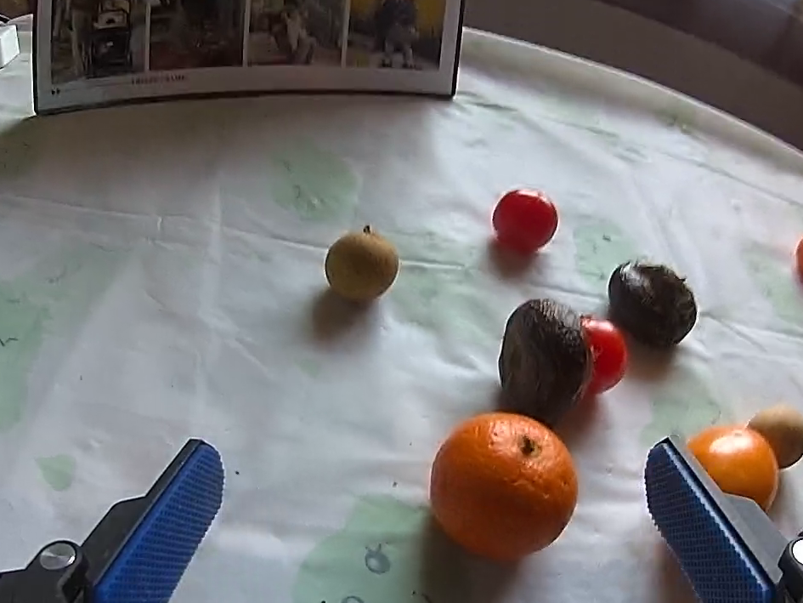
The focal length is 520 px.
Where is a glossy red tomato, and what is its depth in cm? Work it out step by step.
Location: (523, 218)
Opposite edges: (495, 205), (552, 234)
Apparent span = √((552 - 495)² + (234 - 205)²) = 64 px
Physical span ≈ 2.9 cm
Depth = focal length × physical span / apparent span = 520 × 2.9 / 64 = 23.6 cm
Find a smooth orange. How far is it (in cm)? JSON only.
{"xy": [504, 479], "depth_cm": 11.9}
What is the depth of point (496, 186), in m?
0.276
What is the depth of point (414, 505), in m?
0.140
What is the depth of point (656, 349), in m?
0.209
